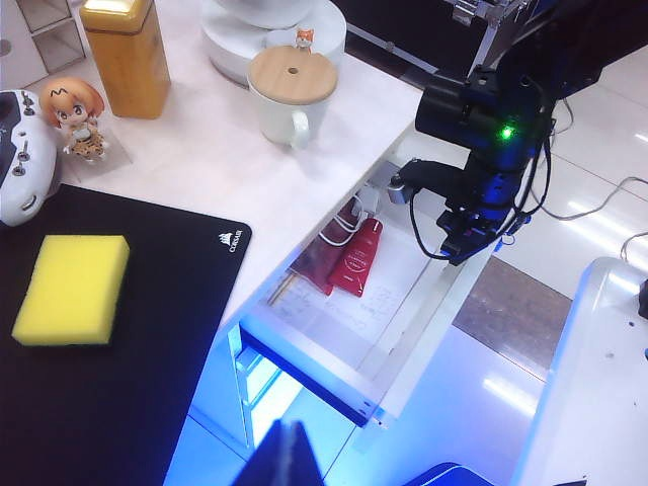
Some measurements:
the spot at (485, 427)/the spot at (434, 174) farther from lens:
spot at (485, 427)
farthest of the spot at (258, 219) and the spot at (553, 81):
spot at (258, 219)
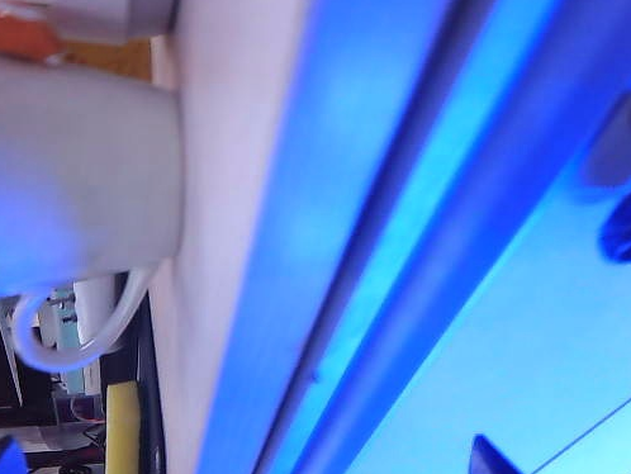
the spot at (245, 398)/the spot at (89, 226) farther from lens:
spot at (89, 226)
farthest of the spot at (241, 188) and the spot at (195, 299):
spot at (195, 299)
